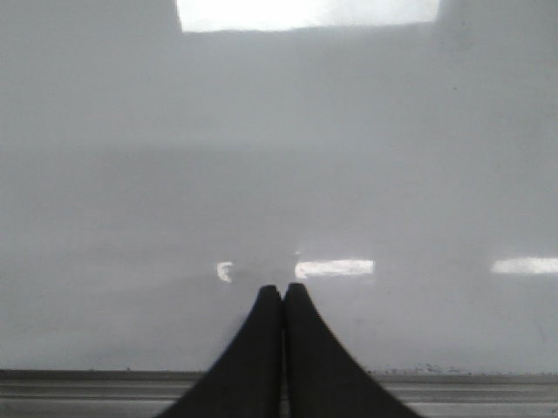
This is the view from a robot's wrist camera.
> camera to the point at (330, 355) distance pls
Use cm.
7.8
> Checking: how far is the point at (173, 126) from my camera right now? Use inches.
6.1
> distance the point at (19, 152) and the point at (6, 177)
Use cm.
1.0
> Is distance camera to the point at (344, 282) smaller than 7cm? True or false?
false
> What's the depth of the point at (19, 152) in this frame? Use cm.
15.2
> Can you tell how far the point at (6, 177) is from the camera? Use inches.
6.0
